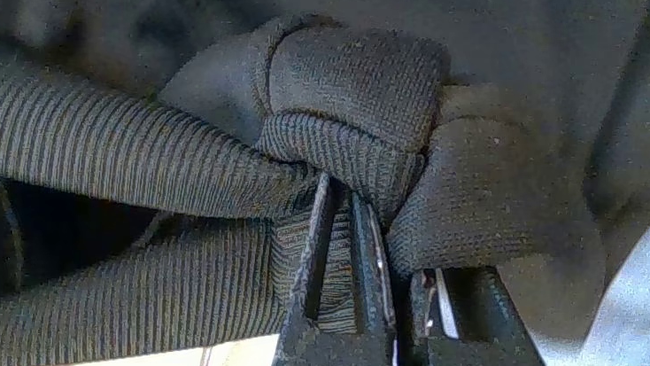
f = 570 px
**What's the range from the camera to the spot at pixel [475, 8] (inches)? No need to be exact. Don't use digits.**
nine inches

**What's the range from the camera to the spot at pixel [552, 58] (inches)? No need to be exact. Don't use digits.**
ten inches

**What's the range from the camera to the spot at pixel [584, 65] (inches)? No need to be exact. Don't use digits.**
nine inches

